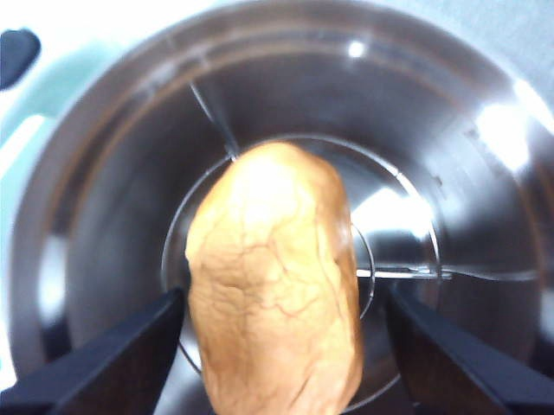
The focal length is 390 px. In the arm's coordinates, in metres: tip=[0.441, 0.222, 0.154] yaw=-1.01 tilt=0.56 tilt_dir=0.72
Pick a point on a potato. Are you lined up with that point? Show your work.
Potato: pixel (270, 252)
Spot straight below the gripper: (287, 300)
Gap right in the picture ~ -0.003 m
Gap up in the picture ~ 0.012 m
Picture right, in the arm's axes = (cos(yaw), sin(yaw)) = (cos(-1.01), sin(-1.01)) = (0.532, -0.847)
Picture up, in the arm's axes = (-sin(yaw), cos(yaw)) = (0.847, 0.532)
Move = gap right * picture right + gap up * picture up = -0.003 * (0.532, -0.847) + 0.012 * (0.847, 0.532) = (0.009, 0.009) m
Goal = tip + move = (0.441, 0.222) + (0.009, 0.009) = (0.450, 0.231) m
Length of the move = sqrt(0.009**2 + 0.009**2) = 0.013 m
Lined up (within 0.02 m)? 0.013 < 0.02, so yes
